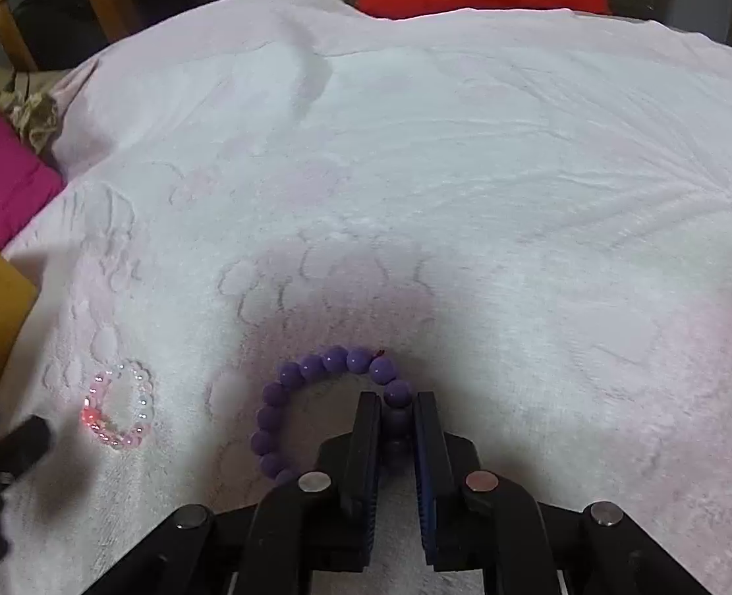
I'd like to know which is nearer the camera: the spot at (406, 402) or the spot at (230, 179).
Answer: spot at (406, 402)
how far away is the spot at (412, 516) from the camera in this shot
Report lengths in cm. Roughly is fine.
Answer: 11
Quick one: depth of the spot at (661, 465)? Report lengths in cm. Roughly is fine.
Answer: 9
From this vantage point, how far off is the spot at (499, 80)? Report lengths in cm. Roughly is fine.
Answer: 25
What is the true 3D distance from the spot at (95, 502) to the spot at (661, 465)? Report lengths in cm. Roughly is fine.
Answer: 22
